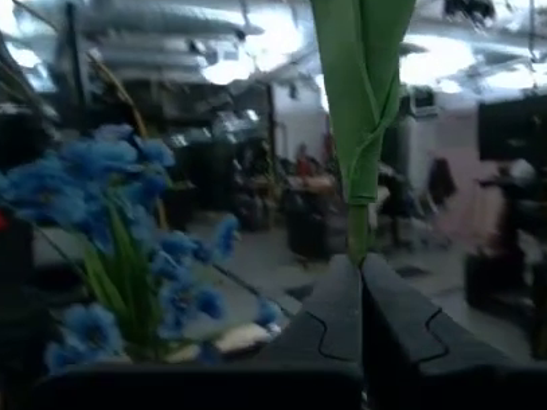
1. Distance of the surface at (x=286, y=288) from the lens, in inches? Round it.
146in.
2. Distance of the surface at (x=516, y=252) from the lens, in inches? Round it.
115in.
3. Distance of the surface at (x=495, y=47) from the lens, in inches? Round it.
179in.
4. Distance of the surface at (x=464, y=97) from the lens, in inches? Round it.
180in.
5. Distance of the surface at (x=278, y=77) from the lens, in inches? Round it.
201in.
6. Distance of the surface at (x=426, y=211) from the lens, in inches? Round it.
187in.
